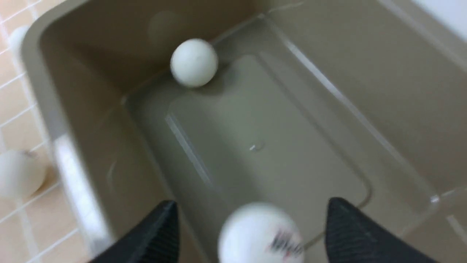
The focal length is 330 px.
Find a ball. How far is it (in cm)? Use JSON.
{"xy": [193, 60], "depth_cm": 27.9}
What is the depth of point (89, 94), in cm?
26.0
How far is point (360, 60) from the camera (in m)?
0.253
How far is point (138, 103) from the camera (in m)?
0.308
